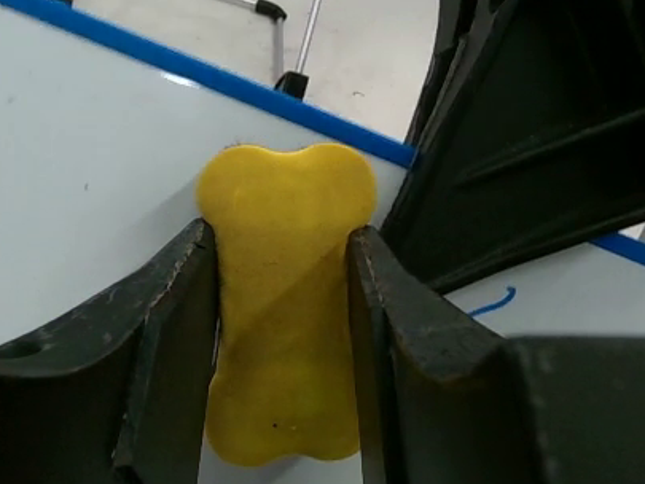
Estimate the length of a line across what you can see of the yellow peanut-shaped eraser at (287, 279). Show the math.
Actual size ~ 6.8 cm
Edges: (285, 152), (292, 456)
Size in the image = sqrt((292 - 285)**2 + (456 - 152)**2) = 304 px
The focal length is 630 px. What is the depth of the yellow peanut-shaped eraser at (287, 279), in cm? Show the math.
Depth = focal length * actual size / size in the image = 630 * 6.8 / 304 = 14.1 cm
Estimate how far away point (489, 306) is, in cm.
16.3
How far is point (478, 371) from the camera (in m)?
0.041
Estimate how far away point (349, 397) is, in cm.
14.0
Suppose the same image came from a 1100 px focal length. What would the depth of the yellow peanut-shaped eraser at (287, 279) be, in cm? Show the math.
Depth = focal length * actual size / size in the image = 1100 * 6.8 / 304 = 24.6 cm
